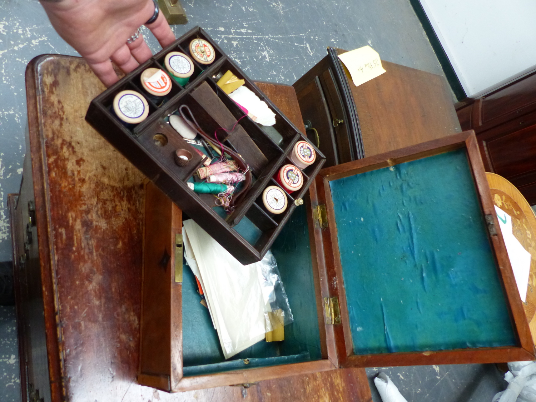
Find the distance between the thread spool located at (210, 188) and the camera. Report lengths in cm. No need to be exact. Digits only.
43

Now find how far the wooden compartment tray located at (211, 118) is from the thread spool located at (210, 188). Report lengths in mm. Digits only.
71

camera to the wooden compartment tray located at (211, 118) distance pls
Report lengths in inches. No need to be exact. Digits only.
17

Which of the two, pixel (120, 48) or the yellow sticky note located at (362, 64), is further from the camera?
yellow sticky note located at (362, 64)

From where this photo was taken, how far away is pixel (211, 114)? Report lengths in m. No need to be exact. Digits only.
0.44

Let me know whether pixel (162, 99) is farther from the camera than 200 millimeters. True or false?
true

